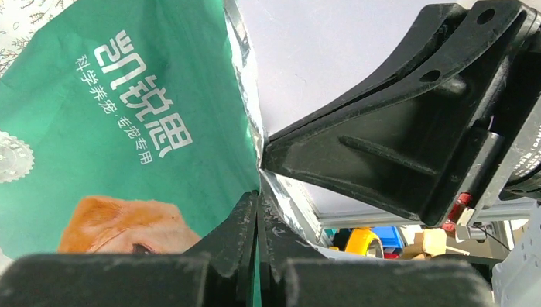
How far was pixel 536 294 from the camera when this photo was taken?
0.326 m

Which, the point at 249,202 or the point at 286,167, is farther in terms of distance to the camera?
the point at 286,167

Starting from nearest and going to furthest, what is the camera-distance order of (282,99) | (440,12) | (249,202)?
(249,202)
(440,12)
(282,99)

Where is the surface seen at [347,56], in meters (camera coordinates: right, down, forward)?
(0.137, -0.173, 0.603)

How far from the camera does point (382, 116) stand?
152mm

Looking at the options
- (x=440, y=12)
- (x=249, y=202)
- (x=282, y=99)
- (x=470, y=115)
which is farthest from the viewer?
(x=282, y=99)

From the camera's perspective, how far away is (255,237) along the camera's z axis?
0.327 feet

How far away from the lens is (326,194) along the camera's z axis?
0.841 metres

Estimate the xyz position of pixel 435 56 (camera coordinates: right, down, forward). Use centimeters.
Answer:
(7.6, -4.5, 15.6)

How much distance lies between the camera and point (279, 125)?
0.757m

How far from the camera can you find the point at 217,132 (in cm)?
15.1

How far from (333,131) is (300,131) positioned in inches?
0.58

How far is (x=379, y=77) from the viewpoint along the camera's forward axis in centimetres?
16.9

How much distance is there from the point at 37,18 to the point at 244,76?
1.367 ft

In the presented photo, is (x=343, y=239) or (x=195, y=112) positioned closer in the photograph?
(x=195, y=112)

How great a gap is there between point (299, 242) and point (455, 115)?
0.356 ft

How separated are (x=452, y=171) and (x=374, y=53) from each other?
1.561 ft

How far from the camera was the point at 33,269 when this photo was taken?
0.033m

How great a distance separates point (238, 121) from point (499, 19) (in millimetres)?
117

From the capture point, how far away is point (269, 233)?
0.094 meters

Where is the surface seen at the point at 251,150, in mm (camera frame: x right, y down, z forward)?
(-8, -1, 143)

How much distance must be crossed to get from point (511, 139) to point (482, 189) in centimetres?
2.5
